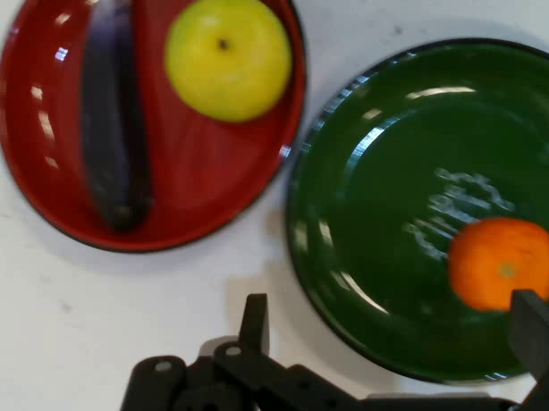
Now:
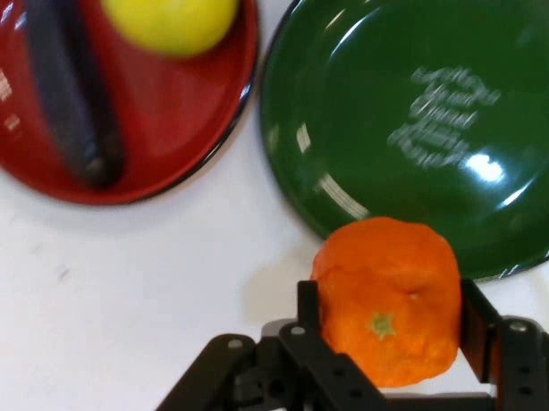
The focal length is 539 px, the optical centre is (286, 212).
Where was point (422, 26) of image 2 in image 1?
[446, 132]
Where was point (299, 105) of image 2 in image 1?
[322, 187]
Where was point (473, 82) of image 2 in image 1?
[491, 188]
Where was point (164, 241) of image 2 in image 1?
[173, 295]
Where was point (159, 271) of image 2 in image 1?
[163, 323]
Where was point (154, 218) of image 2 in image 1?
[166, 271]
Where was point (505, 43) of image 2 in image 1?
[522, 159]
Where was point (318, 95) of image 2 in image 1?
[341, 179]
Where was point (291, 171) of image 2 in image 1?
[306, 248]
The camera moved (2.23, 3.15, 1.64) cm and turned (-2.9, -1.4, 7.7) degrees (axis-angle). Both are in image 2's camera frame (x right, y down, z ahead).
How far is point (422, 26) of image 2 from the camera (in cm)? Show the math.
Match in image 1: (446, 132)
Lens distortion: small
With the camera's turn undone = (446, 132) rotated by (2.9, 1.4, -7.7) degrees = (448, 81)
Parallax in y = 81 - 26 = 55 px
Pixels from centre = 81 - 212 = -131 px
Depth = (focal length · move down - pixels from centre · move ahead) / parallax = (539 · 3.15 - (-131) · 1.64) / 55 = (1697.85 - (-214.84)) / 55 = 1912.69 / 55 = 34.8 cm
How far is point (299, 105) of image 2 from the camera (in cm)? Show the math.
Match in image 1: (322, 187)
Lens distortion: small
With the camera's turn undone = (322, 187) rotated by (2.9, 1.4, -7.7) degrees = (330, 154)
Parallax in y = 154 - 105 = 49 px
Pixels from centre = 154 - 212 = -58 px
Depth = (focal length · move down - pixels from centre · move ahead) / parallax = (539 · 3.15 - (-58) · 1.64) / 49 = (1697.85 - (-95.12)) / 49 = 1792.97 / 49 = 36.6 cm
